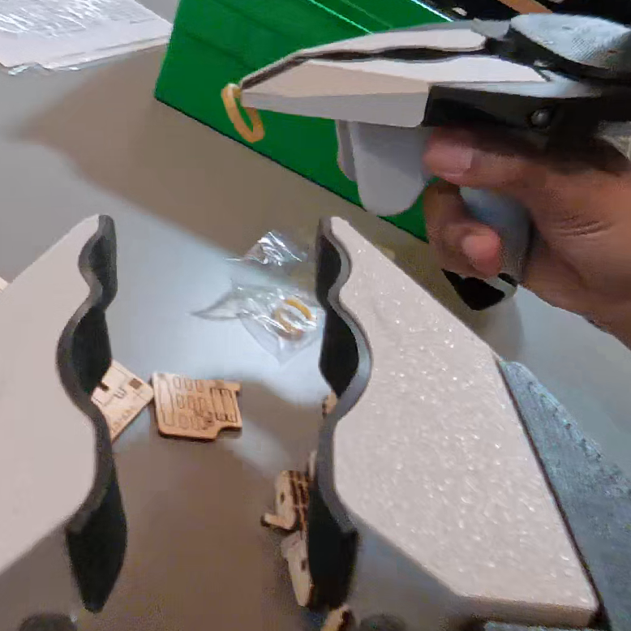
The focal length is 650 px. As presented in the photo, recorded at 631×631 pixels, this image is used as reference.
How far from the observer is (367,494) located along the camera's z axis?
76 mm

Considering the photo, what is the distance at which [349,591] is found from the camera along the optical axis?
0.266 ft

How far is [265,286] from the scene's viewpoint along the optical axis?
322 mm

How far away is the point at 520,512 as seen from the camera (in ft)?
0.251

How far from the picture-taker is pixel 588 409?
1.304 ft
